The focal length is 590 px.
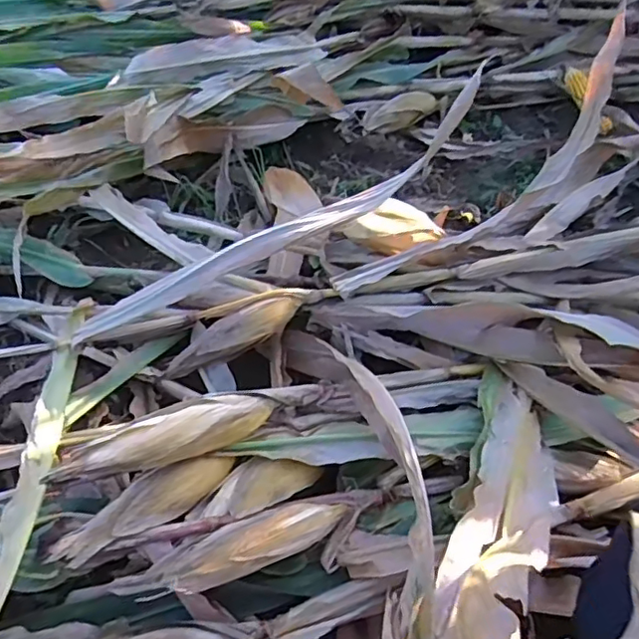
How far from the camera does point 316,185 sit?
4.109 ft

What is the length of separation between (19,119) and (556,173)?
976mm

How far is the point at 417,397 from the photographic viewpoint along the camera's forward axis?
33.35 inches

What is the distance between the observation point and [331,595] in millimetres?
696

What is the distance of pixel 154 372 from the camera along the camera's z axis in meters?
0.918

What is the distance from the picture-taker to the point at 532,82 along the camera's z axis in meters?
1.335

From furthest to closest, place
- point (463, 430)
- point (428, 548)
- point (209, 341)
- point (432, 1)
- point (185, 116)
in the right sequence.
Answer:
point (432, 1)
point (185, 116)
point (209, 341)
point (463, 430)
point (428, 548)

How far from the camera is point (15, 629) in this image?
67.5 cm

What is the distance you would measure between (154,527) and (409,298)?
481mm

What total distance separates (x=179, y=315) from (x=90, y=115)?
1.774ft

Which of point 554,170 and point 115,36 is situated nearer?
point 554,170

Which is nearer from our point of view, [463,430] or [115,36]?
[463,430]

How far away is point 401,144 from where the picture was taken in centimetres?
129.1

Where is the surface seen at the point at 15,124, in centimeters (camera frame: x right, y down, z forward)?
(-58.1, -37.2, 113.2)

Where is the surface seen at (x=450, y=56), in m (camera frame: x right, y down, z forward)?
(0.316, -0.636, 1.432)

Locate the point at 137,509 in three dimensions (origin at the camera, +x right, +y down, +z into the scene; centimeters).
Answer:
(-21.4, 22.3, 69.7)

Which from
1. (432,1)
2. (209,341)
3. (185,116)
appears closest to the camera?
(209,341)

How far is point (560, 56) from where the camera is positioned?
1478 mm

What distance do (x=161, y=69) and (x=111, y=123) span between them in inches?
9.30

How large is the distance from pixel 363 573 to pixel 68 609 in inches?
13.84

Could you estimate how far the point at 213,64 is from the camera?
3.909 feet

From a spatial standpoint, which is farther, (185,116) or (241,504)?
(185,116)

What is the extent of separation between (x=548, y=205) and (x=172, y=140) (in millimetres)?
707
